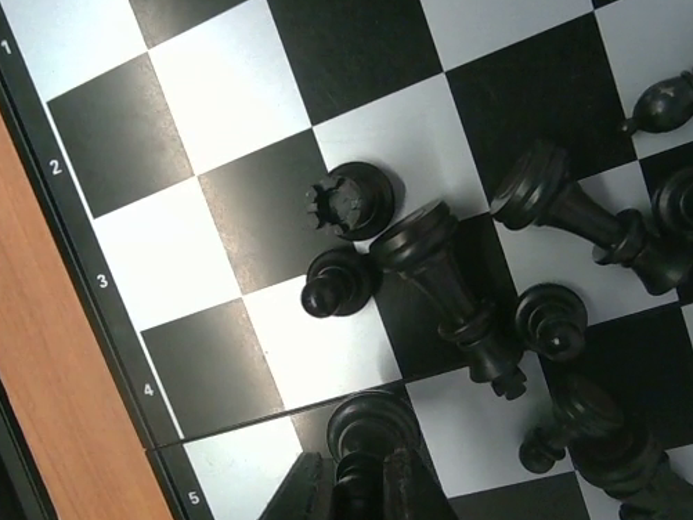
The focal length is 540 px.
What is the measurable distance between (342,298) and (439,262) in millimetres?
21

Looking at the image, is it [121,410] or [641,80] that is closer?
[641,80]

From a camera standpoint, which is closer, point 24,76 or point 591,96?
point 591,96

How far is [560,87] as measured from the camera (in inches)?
4.48

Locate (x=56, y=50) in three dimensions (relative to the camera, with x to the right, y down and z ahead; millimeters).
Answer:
(-72, -52, 137)

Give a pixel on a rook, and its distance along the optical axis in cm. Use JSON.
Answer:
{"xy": [357, 201], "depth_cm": 10.0}

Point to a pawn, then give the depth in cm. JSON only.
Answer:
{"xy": [339, 286], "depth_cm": 11.2}

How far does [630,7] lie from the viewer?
4.30 inches

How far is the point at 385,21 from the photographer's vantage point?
11.9 cm

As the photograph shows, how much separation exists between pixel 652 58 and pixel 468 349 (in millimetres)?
69

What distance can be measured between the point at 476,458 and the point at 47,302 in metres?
0.134

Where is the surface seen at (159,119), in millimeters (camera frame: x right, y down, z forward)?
(-45, -34, 133)

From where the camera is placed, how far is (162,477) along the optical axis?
5.84 inches

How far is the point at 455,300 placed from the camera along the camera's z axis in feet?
0.364

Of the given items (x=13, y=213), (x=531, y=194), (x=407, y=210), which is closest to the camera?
(x=531, y=194)

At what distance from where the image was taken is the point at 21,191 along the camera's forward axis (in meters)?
0.163

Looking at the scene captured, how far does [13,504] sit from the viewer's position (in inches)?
7.27

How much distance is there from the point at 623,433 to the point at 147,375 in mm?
117

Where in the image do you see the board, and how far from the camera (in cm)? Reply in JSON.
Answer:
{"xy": [219, 86], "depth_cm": 12.9}

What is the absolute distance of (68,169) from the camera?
141 mm
